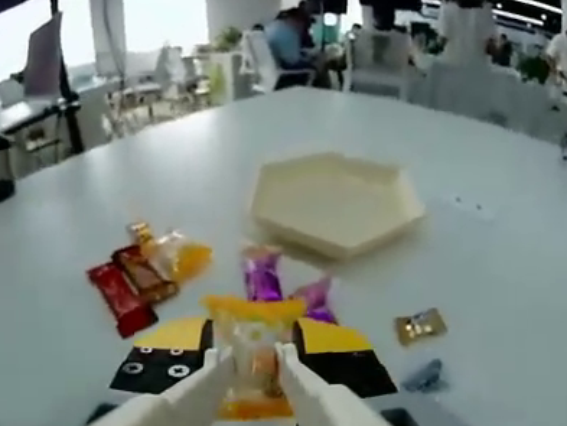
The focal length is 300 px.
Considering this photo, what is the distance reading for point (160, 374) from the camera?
7.1 cm

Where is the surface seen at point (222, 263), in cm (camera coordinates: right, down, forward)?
(-6.0, 5.1, 29.9)

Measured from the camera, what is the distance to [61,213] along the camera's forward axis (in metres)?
0.366

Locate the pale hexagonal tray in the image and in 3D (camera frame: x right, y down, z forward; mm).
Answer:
(336,201), at (68, -14, 388)

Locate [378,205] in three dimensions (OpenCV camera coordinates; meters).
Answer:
(0.120, -0.007, 0.373)

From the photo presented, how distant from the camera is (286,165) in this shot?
0.427 m

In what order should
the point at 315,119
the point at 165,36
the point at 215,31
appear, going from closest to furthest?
the point at 315,119, the point at 165,36, the point at 215,31

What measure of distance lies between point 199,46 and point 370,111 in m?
4.073

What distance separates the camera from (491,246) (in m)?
0.306

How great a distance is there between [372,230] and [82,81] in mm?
2410

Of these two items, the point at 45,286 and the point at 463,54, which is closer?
the point at 45,286

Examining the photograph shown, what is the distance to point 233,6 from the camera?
5.016 metres

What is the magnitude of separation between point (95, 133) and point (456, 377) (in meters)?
2.452

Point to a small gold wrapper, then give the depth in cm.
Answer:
(419,327), 22.4 cm

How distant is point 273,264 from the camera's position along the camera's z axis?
0.921 ft

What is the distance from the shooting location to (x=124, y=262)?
27.3cm

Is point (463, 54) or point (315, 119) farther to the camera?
point (463, 54)

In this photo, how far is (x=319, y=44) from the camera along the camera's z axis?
351.6cm

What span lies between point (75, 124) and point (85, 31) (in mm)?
4051
